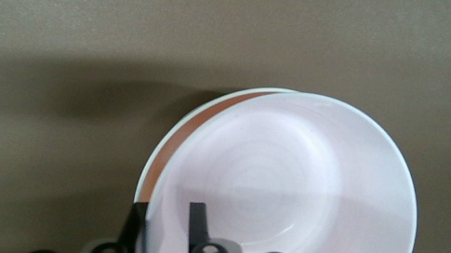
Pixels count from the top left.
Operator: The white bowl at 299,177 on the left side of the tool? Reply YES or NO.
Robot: NO
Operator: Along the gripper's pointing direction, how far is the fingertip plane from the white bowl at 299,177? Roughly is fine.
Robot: 4 centimeters
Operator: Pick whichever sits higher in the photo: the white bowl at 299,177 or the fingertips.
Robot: the white bowl at 299,177
